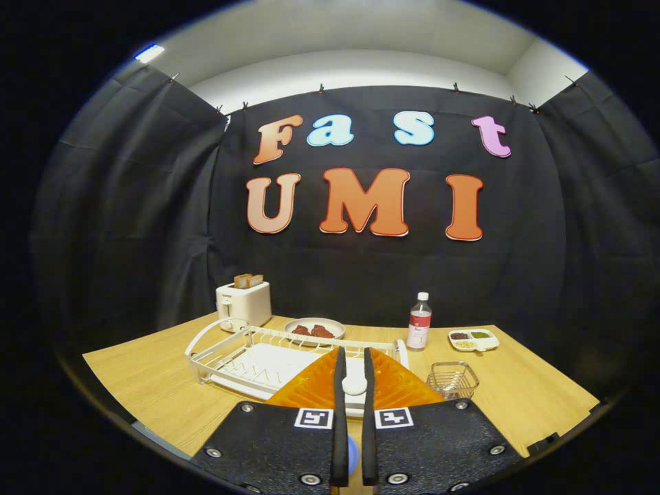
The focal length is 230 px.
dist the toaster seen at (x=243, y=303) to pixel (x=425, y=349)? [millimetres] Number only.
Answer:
561
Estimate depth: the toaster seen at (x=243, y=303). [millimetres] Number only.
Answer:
631
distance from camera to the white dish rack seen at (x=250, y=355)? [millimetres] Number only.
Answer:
498
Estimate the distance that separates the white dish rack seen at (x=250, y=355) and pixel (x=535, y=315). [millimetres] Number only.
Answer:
1098
